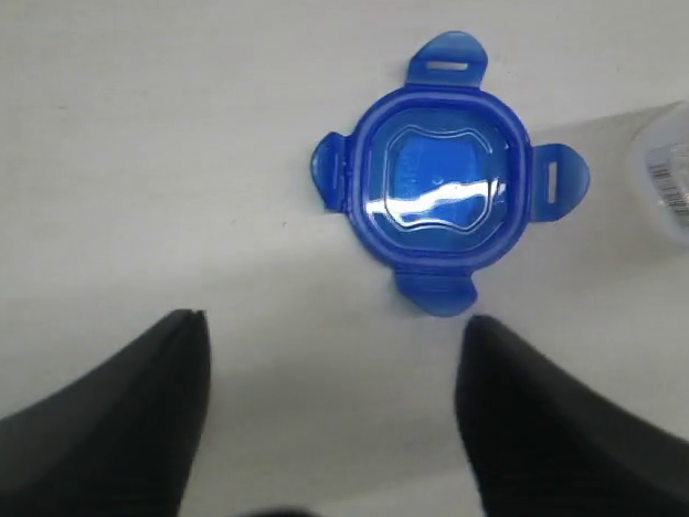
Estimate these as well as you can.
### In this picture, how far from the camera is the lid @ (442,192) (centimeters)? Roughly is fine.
About 24 cm from the camera.

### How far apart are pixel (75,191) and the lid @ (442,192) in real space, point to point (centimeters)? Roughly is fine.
It comes to 16 cm.

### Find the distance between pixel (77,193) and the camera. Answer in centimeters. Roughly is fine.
Roughly 23 cm.

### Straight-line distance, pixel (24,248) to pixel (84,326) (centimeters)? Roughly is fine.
approx 4 cm

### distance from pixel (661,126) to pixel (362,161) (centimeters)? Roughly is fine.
~13 cm

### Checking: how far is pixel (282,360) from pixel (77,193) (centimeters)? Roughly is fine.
Around 11 cm, point to point.

